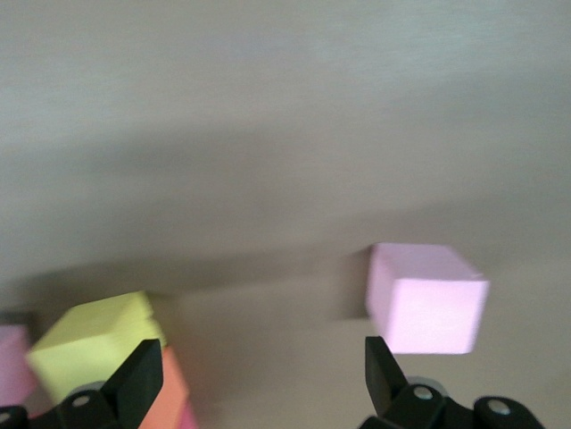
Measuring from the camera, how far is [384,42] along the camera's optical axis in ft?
0.778

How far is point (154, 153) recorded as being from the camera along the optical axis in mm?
261

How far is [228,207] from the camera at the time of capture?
0.275m

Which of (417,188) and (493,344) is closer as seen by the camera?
(417,188)

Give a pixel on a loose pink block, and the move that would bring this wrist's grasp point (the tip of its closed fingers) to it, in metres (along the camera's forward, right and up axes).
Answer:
[427, 301], offset (0.070, 0.106, 0.001)

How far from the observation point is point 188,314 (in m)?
0.307

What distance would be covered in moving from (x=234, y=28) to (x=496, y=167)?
22.0 centimetres

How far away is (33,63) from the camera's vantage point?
0.790 ft

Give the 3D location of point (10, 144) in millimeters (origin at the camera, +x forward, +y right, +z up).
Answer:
(258, -210, 54)

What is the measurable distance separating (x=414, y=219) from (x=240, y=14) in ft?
0.653

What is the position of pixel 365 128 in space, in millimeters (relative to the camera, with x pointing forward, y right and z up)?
(255, 58, 65)

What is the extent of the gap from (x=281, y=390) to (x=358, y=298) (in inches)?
4.85

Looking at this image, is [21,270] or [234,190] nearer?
[234,190]

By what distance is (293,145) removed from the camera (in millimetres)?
259

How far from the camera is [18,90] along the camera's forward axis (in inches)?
9.70

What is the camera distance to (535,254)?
289 mm

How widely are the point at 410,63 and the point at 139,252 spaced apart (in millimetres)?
256
